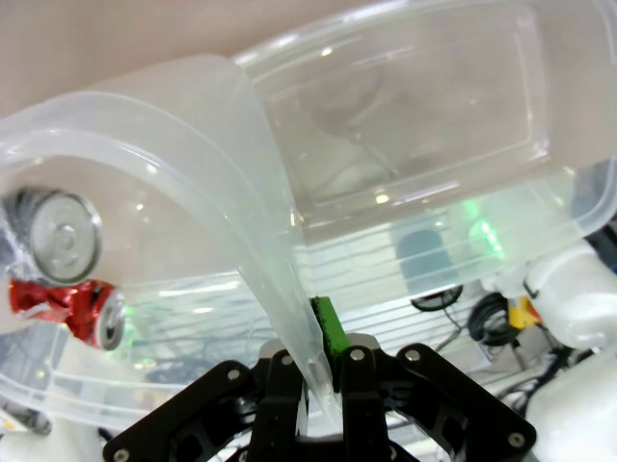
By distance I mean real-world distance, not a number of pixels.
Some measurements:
the spot at 316,366 / the spot at 481,203 distance: 291 millimetres
the spot at 426,59 minus the spot at 316,366 depth: 138 millimetres
the spot at 465,29 to the spot at 473,296 straight line: 504 millimetres
